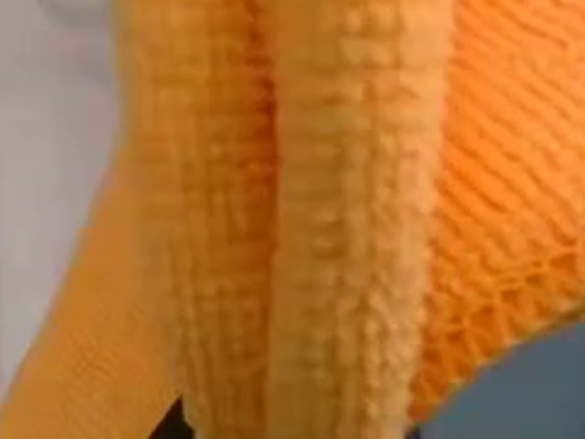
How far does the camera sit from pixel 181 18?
7.4cm

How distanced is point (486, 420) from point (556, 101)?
179.2 centimetres

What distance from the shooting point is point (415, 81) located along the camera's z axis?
2.73 inches

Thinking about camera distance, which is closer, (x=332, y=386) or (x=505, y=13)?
(x=332, y=386)

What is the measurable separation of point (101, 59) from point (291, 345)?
298 mm

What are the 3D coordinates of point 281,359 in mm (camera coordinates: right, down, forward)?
(-1, 12, 70)

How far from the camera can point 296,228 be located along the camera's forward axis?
70 millimetres

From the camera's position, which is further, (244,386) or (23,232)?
(23,232)

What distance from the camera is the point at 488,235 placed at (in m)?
0.08

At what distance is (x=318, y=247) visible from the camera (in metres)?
0.07

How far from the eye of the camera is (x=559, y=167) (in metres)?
0.09

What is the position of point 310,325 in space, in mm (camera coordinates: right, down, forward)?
(1, 9, 69)

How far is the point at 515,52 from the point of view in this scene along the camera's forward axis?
3.47 inches

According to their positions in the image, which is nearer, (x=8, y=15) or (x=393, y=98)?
(x=393, y=98)

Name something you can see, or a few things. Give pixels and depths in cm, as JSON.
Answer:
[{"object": "folded orange microfiber towel", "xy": [364, 203], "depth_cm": 6.8}]

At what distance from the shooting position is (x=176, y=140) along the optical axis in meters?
0.07
